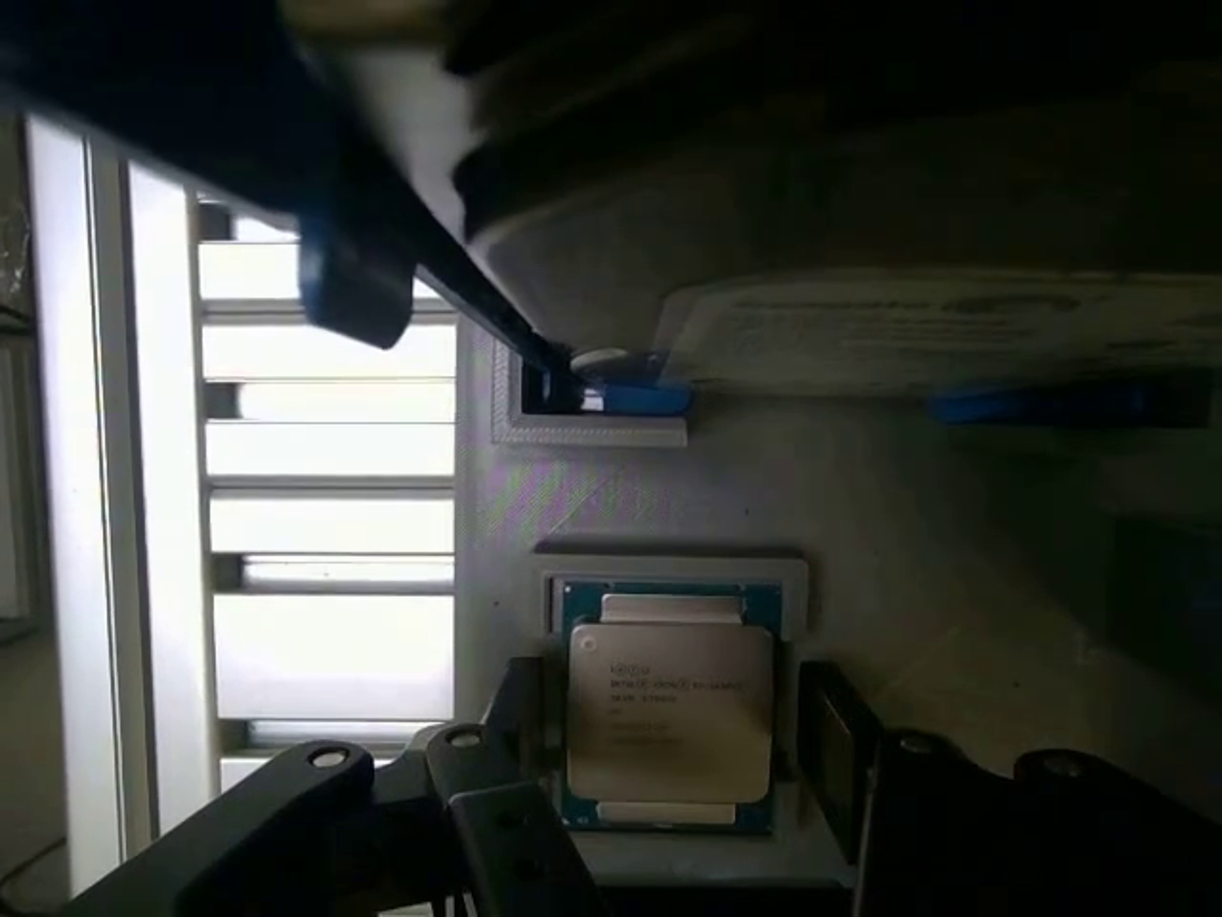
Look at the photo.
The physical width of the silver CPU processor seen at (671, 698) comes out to 4.2 centimetres.
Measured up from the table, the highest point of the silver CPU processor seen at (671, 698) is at 1.7 centimetres.
